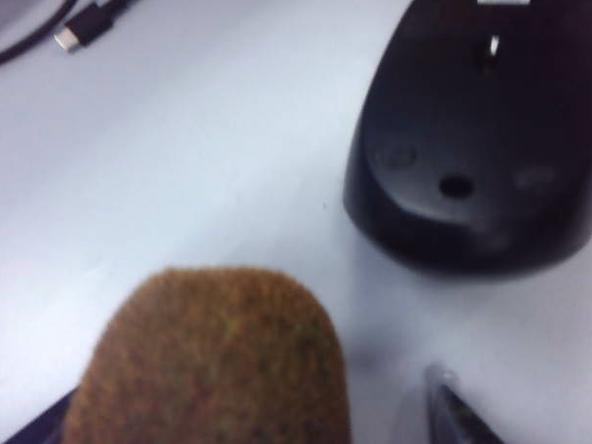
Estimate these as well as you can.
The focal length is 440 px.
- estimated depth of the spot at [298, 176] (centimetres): 14.2
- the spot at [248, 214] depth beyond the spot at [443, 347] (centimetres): 2.8
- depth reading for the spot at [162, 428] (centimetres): 7.1
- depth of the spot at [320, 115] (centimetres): 15.3
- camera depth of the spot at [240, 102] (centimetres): 16.2
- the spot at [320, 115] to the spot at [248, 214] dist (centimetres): 4.4
